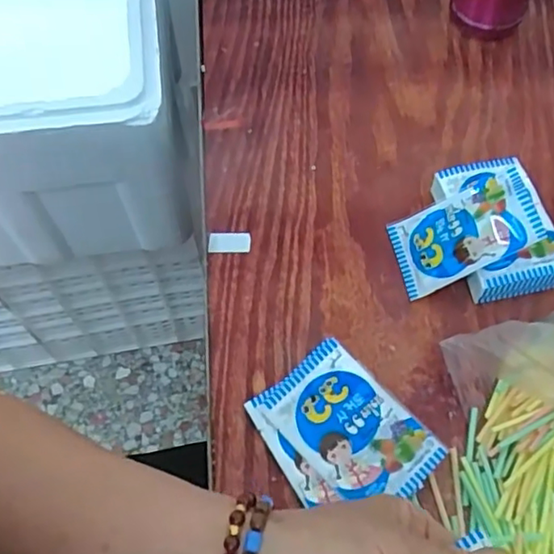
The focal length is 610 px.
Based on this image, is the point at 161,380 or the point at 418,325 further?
the point at 161,380

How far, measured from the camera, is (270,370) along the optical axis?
435 mm

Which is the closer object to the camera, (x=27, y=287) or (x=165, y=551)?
(x=165, y=551)

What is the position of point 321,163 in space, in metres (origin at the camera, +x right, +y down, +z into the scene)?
(0.038, -0.097, 0.514)

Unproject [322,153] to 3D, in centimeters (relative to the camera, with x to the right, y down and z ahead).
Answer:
(3.9, -10.7, 51.8)

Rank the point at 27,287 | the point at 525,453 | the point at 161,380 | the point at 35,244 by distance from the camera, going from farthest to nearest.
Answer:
1. the point at 161,380
2. the point at 27,287
3. the point at 35,244
4. the point at 525,453

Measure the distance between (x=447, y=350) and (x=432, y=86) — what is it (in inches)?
10.48

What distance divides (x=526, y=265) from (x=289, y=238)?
0.18 metres

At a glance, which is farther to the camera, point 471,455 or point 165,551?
point 471,455

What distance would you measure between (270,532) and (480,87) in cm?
43.4

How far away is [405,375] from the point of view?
1.400 feet

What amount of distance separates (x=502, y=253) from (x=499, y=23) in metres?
0.27

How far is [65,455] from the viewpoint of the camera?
332 mm

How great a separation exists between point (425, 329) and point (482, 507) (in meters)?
0.12

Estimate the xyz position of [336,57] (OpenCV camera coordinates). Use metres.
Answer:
(0.057, -0.210, 0.577)

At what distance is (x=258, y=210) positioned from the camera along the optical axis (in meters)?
0.49

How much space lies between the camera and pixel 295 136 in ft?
1.75

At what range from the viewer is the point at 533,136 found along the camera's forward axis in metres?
0.52

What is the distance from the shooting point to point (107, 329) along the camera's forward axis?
1031 millimetres

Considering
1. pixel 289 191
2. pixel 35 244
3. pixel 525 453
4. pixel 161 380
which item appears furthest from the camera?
pixel 161 380

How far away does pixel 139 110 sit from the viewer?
1.710 feet

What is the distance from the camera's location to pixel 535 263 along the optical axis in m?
0.43

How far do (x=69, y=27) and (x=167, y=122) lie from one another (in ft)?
1.60
